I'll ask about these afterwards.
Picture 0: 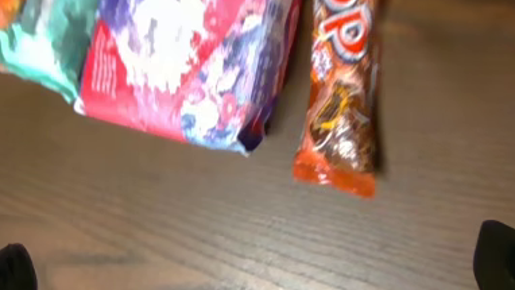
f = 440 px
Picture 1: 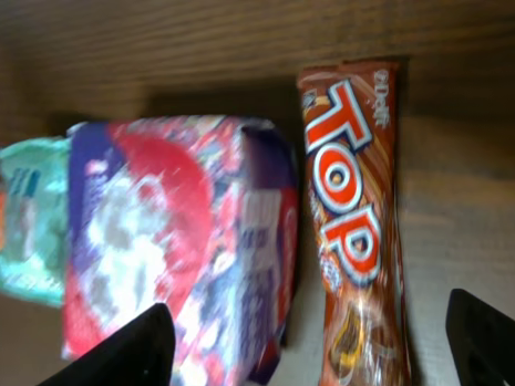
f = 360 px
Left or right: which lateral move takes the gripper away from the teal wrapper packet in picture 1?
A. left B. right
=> B
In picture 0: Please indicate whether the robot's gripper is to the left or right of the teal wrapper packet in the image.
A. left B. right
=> B
